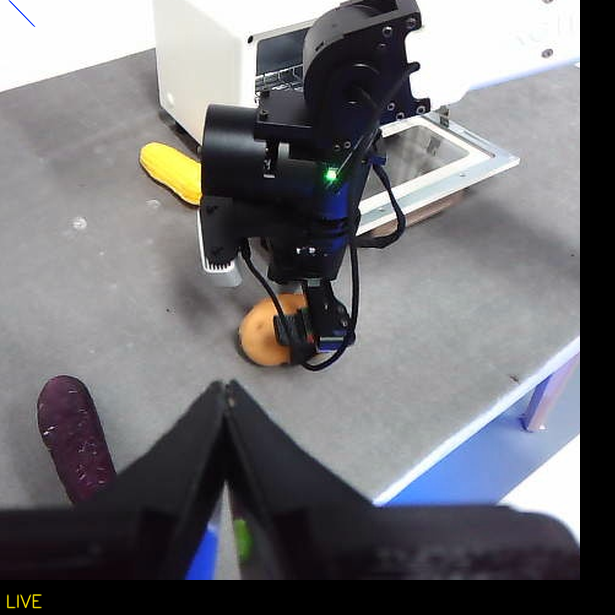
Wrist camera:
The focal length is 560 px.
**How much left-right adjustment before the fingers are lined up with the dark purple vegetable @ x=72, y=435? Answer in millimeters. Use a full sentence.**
For the fingers to line up with the dark purple vegetable @ x=72, y=435, the hand should shift 115 mm to the left.

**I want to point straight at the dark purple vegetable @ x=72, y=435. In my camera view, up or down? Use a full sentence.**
Going by the hand-eye camera, the hand must shift toward the dark purple vegetable @ x=72, y=435 down.

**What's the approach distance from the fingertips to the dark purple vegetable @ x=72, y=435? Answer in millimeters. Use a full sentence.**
Measured along the approach axis, the fingertips are short of the dark purple vegetable @ x=72, y=435 by 252 mm.

